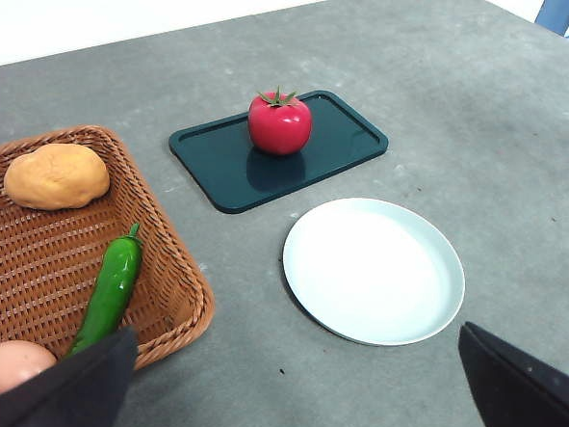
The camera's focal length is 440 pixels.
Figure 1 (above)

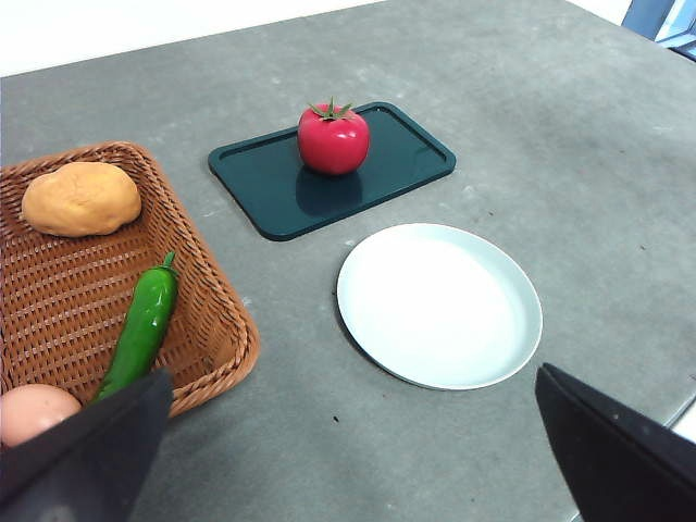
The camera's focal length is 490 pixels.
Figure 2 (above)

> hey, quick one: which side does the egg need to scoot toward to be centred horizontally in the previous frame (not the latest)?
Right
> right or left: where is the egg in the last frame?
Left
